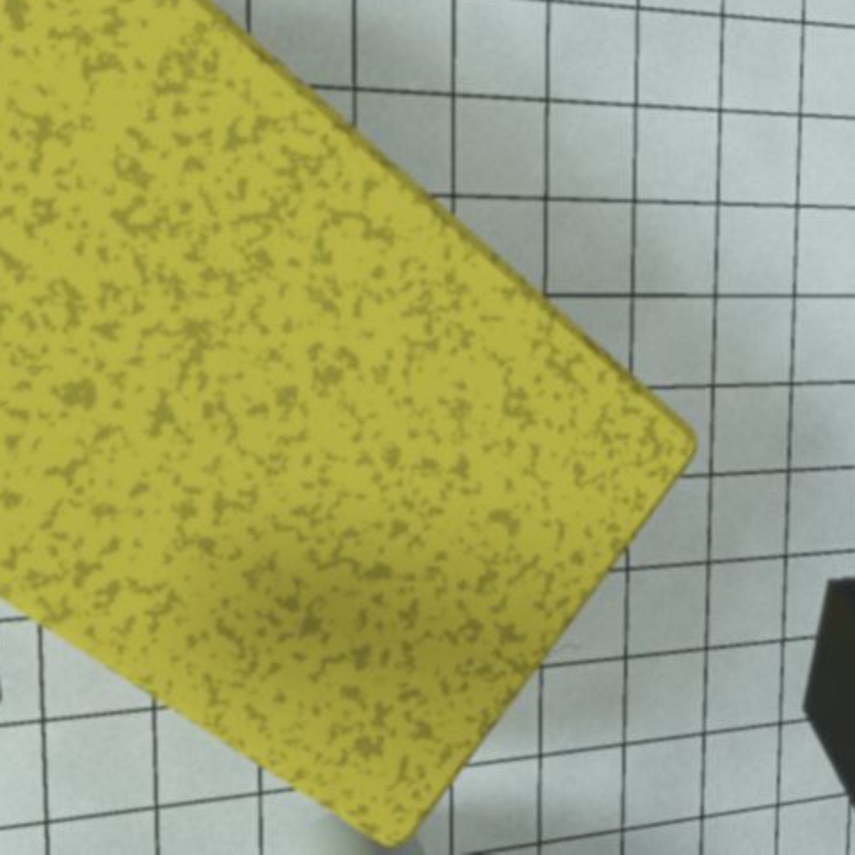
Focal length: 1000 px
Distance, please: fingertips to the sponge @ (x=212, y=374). 1.7 inches
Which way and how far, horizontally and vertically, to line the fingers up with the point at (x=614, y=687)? Right 1.4 inches, down 2.2 inches
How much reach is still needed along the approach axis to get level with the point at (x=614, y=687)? 2.4 inches
